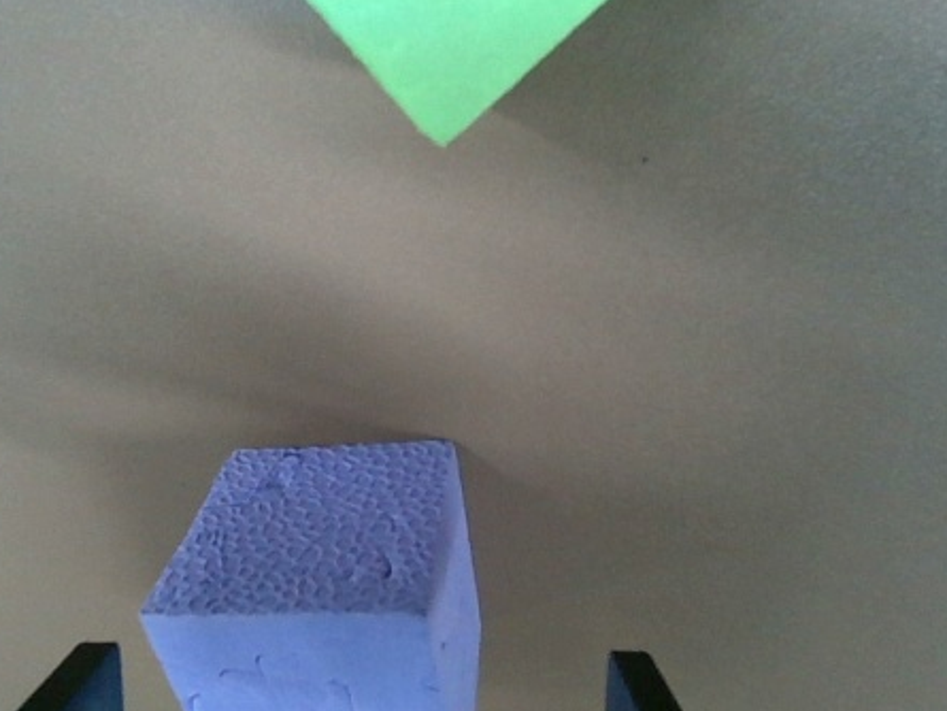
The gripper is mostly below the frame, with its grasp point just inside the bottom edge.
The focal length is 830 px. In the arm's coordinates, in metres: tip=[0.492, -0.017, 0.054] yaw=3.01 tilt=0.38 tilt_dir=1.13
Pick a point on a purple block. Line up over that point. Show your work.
Purple block: pixel (326, 648)
Where the gripper would land: (367, 683)
Offset right in the image ~ -0.007 m
Offset up in the image ~ 0.009 m
Image right, in the arm's axes = (cos(yaw), sin(yaw)) = (cos(3.01), sin(3.01)) = (-0.991, 0.131)
Image up, in the arm's axes = (-sin(yaw), cos(yaw)) = (-0.131, -0.991)
Move = offset right * image right + offset up * image up = -0.007 * (-0.991, 0.131) + 0.009 * (-0.131, -0.991) = (0.006, -0.010) m
Goal = tip + move = (0.492, -0.017) + (0.006, -0.010) = (0.498, -0.027) m
Distance to move = sqrt(0.006**2 + (-0.010)**2) = 0.012 m
Lined up to begin with (within 0.02 m)? 0.012 < 0.02, so yes
